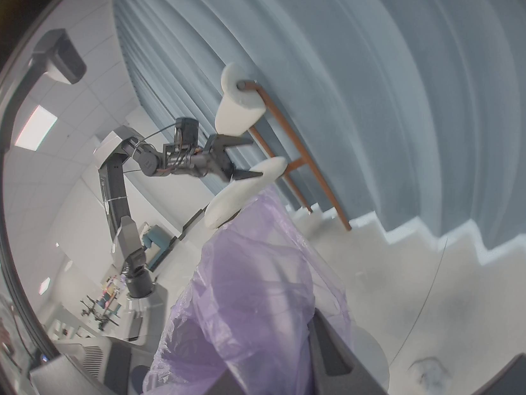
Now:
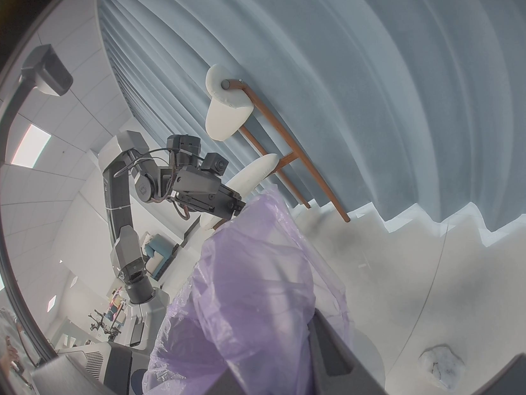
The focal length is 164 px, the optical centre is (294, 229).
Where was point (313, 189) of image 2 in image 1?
[318, 195]
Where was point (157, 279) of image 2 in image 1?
[152, 270]
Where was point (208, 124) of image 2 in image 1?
[217, 122]
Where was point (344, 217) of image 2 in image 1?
[346, 225]
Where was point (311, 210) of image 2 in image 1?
[313, 215]
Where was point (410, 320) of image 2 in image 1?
[403, 330]
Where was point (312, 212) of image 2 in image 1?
[314, 217]
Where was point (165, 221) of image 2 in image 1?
[164, 213]
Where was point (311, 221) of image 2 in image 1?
[313, 225]
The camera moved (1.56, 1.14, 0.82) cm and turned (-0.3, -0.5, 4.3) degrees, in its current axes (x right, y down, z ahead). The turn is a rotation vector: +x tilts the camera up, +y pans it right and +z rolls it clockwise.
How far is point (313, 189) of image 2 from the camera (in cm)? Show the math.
Same point in image 1: (318, 195)
Lens distortion: small
Without the rotation = (318, 195) rotated by (0.3, 0.5, -4.3) degrees = (317, 192)
Parallax in x = 317 - 313 = 4 px, too small to triangulate
Depth by eye: about 81.1 cm
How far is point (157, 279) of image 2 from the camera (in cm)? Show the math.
Same point in image 1: (152, 270)
Lens distortion: too large to triangulate
Depth by eye: about 252.9 cm
